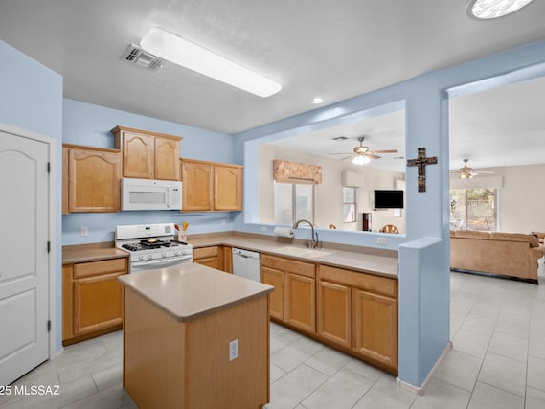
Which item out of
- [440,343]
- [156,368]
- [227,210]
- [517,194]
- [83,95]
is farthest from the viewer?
[517,194]

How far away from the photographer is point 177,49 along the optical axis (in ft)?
6.82

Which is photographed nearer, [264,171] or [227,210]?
[227,210]

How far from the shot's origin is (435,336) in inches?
91.5

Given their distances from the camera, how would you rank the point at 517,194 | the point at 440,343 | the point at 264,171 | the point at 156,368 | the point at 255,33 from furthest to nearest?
the point at 517,194, the point at 264,171, the point at 440,343, the point at 255,33, the point at 156,368

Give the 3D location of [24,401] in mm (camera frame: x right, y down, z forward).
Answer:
(-1740, 1387, 2054)

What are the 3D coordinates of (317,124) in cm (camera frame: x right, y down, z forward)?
(58, -101, 358)

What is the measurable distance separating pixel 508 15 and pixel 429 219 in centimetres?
153

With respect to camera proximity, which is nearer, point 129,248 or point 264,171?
point 129,248

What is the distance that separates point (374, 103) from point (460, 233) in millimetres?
3960

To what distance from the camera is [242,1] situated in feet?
5.57

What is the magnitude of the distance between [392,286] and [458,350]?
1.19 metres

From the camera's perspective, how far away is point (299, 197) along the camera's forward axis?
627 cm

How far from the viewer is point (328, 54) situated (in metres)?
2.26

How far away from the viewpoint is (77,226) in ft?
10.9

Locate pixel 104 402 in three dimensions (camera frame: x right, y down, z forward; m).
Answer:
(-1.17, 1.39, 2.03)

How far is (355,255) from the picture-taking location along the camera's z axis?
299 cm

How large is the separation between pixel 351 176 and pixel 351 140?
2375 millimetres

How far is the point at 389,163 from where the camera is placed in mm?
7854

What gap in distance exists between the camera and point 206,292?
1.72m

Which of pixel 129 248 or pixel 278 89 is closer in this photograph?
pixel 278 89

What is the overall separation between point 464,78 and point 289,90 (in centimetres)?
158

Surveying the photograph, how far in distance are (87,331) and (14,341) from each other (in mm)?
646
